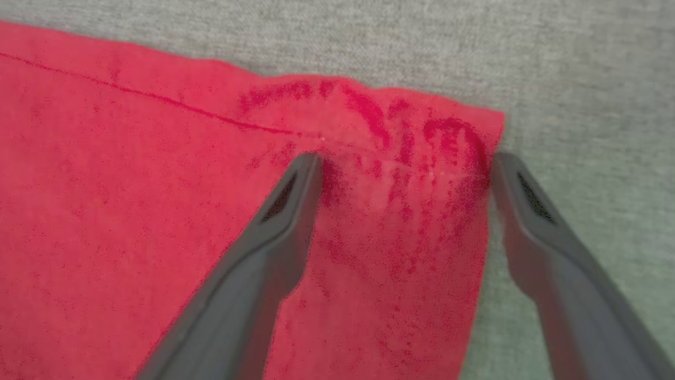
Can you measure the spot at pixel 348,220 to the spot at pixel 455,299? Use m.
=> Around 0.033 meters, point to point.
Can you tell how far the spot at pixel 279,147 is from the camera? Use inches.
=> Around 4.7 inches.
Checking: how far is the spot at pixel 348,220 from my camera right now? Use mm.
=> That's 112 millimeters.
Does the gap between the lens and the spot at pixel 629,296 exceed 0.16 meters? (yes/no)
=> no
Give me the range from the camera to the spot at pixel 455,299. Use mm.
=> 106 millimeters, roughly.
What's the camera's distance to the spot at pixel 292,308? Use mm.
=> 117 millimeters.
